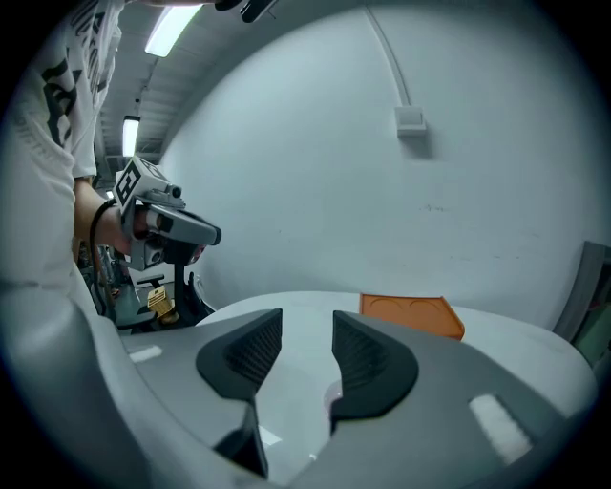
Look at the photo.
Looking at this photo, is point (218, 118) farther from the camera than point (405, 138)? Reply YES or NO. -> YES.
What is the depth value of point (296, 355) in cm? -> 29.9
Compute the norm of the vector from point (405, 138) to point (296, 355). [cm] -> 70.3
